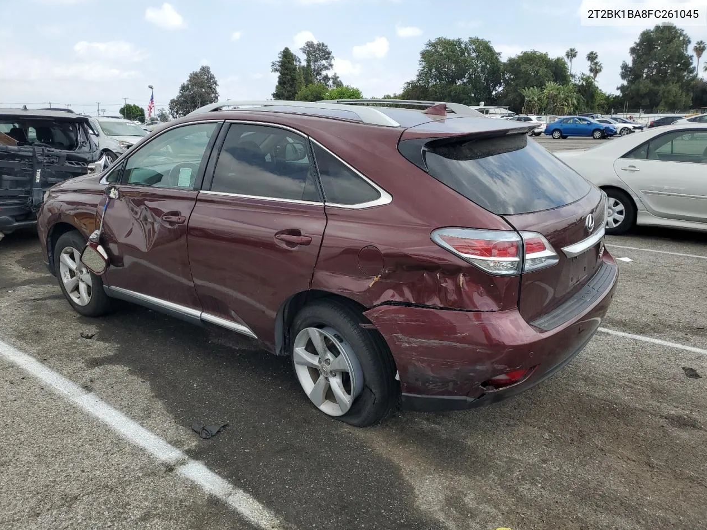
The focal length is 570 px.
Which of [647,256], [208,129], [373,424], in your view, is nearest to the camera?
[373,424]

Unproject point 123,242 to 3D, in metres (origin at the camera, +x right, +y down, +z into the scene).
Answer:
(-1.63, -0.16, 4.03)

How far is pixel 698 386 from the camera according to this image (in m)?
3.54

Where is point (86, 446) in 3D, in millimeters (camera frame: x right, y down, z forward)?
(-1374, 936, 2934)

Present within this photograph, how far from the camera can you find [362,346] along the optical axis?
2.80 metres

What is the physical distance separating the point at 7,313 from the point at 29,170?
2712 millimetres

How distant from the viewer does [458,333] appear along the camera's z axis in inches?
99.2

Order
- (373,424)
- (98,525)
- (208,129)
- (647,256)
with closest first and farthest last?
1. (98,525)
2. (373,424)
3. (208,129)
4. (647,256)

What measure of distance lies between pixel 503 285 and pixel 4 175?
6.39 meters

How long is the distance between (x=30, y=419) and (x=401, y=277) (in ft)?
7.38

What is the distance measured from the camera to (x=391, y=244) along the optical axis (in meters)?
2.64

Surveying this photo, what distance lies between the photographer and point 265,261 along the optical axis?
3.10 metres

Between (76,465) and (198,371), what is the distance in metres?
1.07

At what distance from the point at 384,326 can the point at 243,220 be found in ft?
3.57

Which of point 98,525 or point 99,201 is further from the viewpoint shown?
point 99,201

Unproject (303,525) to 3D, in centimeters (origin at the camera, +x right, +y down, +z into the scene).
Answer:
(-21, 109, 239)

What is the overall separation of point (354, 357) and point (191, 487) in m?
0.97

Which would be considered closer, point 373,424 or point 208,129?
point 373,424

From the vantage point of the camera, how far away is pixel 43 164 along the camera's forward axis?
6.93 m

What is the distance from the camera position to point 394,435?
119 inches

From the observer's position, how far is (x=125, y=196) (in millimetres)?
4002

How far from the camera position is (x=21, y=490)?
8.52 ft

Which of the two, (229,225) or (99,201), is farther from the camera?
(99,201)
